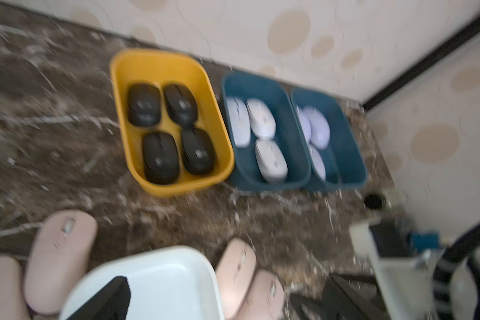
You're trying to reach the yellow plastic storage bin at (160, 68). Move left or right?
Left.
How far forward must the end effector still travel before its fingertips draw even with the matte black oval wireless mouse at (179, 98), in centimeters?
Approx. 33.5 centimeters.
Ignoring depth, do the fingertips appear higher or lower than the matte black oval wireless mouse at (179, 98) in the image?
Lower.
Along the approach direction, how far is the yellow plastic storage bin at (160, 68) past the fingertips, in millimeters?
Approx. 361 millimeters.
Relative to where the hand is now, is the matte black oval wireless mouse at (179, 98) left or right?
Left.
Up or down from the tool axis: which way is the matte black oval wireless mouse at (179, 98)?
Up.
